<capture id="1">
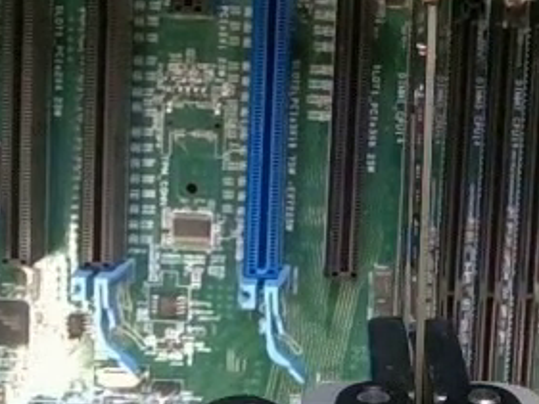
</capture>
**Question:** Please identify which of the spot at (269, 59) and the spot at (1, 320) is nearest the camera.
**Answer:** The spot at (269, 59)

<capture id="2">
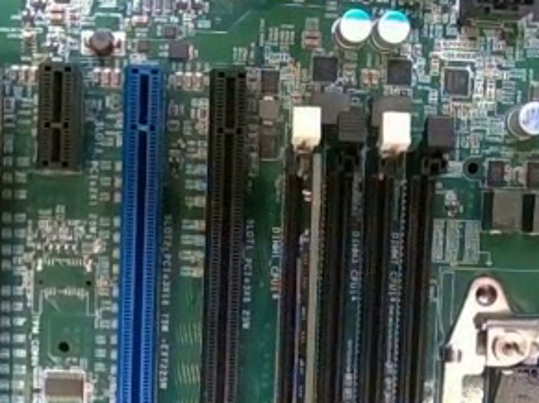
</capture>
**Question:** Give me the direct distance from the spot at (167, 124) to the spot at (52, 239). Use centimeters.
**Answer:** 4.1 cm

